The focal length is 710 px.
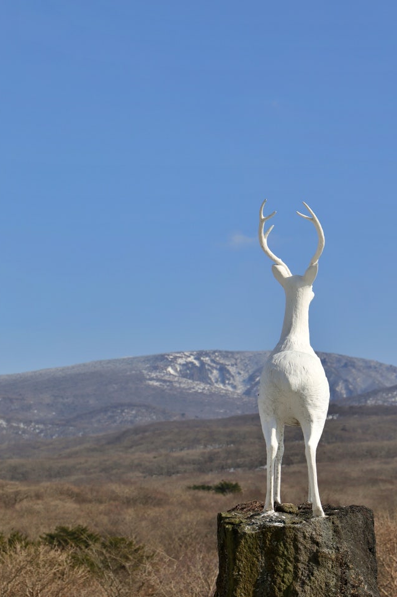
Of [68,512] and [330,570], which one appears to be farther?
[68,512]

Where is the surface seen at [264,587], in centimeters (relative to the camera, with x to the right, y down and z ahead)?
(58, 252, 624)

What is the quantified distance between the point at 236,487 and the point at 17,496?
12986mm

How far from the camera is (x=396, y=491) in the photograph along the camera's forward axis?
42.4 m

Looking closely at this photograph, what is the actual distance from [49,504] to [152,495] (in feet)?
23.0

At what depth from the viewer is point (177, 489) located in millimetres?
47080

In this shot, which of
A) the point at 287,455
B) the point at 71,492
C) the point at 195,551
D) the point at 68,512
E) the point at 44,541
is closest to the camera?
the point at 44,541

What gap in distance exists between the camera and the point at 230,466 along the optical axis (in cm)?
7627

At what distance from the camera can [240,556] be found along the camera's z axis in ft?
20.5

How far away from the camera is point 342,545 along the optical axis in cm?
636

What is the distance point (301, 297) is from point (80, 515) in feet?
101

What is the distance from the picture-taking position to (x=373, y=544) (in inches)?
268

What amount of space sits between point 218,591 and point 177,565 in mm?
18061

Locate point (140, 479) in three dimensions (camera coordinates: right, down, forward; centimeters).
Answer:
(-529, 1651, 6505)

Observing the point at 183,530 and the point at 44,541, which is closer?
the point at 44,541

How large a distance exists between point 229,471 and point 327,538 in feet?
222

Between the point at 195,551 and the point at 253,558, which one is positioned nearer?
the point at 253,558

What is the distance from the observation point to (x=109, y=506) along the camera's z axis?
128ft

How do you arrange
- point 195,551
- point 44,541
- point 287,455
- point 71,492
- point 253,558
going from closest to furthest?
1. point 253,558
2. point 44,541
3. point 195,551
4. point 71,492
5. point 287,455

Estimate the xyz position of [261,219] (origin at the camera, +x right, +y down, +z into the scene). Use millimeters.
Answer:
(640, -801, 7245)

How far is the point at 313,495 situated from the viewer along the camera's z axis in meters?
6.61

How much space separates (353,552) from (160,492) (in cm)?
3903

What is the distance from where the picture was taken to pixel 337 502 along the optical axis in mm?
35726
